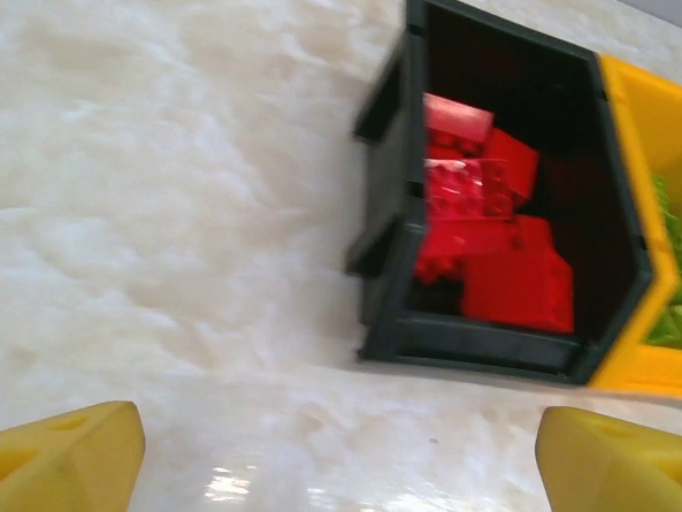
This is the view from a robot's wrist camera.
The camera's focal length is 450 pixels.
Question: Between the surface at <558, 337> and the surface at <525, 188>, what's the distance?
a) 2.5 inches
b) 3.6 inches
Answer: b)

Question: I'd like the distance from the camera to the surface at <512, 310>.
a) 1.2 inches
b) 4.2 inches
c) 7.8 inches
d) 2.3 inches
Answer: c)

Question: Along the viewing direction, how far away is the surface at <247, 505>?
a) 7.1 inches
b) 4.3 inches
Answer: a)

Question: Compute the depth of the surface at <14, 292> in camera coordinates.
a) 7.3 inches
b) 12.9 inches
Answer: a)

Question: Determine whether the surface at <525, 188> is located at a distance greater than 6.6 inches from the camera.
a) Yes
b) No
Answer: a)

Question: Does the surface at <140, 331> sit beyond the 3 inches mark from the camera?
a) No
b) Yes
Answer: b)

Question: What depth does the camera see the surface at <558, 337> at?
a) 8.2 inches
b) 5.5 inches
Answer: a)

